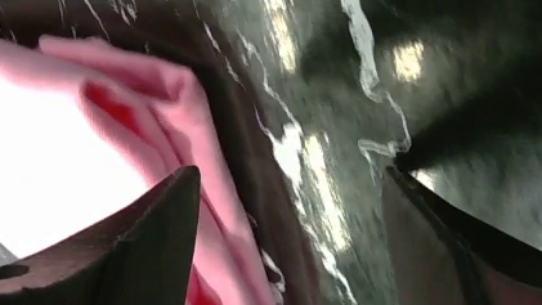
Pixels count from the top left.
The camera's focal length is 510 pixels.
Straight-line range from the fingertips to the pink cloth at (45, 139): 117 mm.
